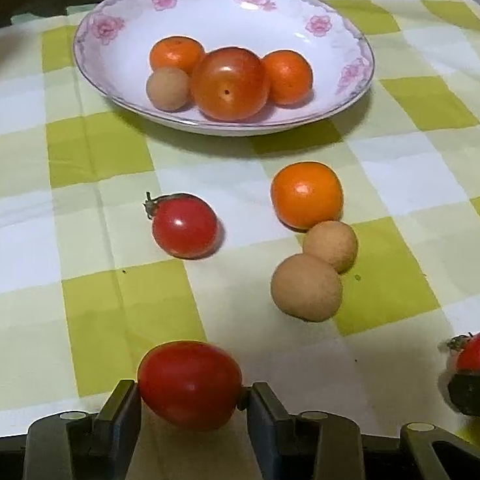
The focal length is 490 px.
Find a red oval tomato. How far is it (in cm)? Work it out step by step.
Location: (189, 385)
Opposite edges: (142, 359), (236, 407)
Size in the image = √((236 − 142)² + (407 − 359)²) = 106 px
Actual size ≈ 3.3 cm
Depth = focal length × actual size / size in the image = 490 × 3.3 / 106 = 15.3 cm
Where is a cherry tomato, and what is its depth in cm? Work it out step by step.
Location: (184, 226)
Opposite edges: (151, 226), (222, 226)
Size in the image = 222 − 151 = 71 px
Actual size ≈ 3.1 cm
Depth = focal length × actual size / size in the image = 490 × 3.1 / 71 = 21.4 cm
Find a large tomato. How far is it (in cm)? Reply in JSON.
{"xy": [229, 83], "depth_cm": 23.4}
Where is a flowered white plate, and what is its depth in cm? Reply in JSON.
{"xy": [94, 36], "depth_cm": 27.7}
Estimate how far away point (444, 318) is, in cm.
20.9
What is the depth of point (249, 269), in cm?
22.2
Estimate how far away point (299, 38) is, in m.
0.31
